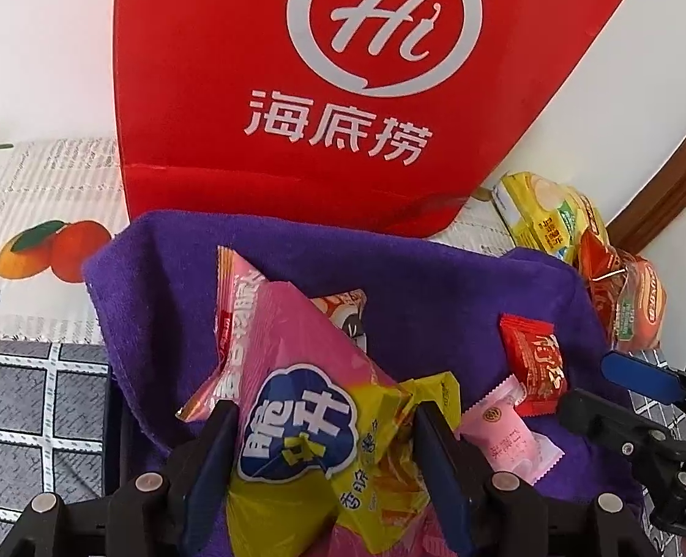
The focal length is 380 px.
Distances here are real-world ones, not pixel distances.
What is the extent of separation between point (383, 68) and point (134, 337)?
0.162m

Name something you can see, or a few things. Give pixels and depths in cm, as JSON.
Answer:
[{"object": "purple towel", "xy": [425, 310], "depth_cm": 23.8}, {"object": "pink-and-yellow snack bag", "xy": [333, 439], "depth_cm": 9.4}, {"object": "red bag", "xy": [364, 54], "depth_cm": 14.6}]

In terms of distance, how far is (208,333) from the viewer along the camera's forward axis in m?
0.183

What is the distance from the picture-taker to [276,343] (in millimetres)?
114

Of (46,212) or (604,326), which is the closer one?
(46,212)

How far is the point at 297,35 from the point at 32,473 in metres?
0.228

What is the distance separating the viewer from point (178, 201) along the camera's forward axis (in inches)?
7.86

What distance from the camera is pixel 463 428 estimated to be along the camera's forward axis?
19.6cm

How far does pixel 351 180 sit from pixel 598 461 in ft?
0.887

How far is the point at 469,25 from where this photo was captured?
5.29 inches

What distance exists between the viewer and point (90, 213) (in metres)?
0.206

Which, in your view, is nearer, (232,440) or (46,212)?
(232,440)

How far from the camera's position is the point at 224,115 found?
0.164 m

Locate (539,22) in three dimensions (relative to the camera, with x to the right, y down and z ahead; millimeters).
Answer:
(95, -126, 132)

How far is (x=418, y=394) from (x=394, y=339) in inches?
3.98

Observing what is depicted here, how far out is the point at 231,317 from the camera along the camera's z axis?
0.462 ft

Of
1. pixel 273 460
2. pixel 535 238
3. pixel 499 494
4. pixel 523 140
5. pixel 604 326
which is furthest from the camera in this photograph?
pixel 523 140

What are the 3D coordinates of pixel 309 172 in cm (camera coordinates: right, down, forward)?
(-1.8, -5.9, 20.3)
